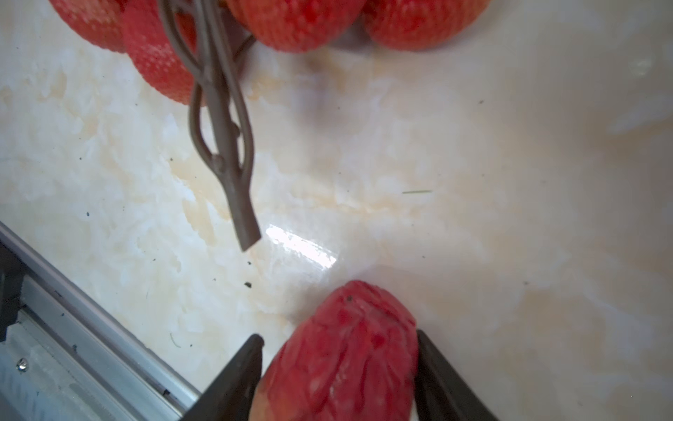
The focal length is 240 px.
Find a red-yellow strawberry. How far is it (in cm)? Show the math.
Pixel: (412, 25)
Edges: (364, 25), (468, 25)
Size in pixels = 468 - 364 = 104 px
Real size ≈ 3.2 cm
Depth = focal length * real size / size in pixels = 240 * 3.2 / 104 = 7.4 cm
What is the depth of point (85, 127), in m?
0.149
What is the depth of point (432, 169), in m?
0.092
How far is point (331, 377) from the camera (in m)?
0.064
